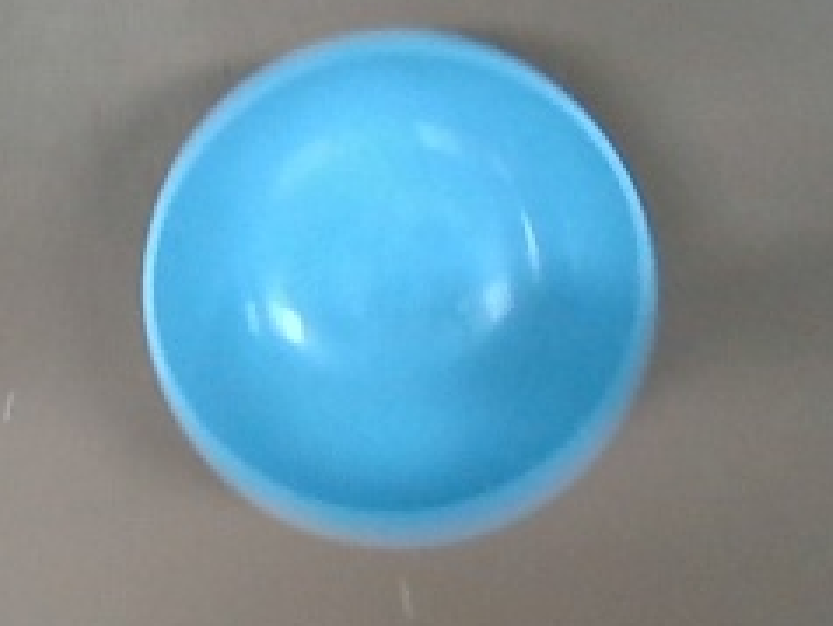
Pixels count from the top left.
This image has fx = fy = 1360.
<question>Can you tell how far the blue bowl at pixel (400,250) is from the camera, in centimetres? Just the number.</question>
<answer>39</answer>
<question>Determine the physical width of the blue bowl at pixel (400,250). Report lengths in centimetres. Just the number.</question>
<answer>14</answer>
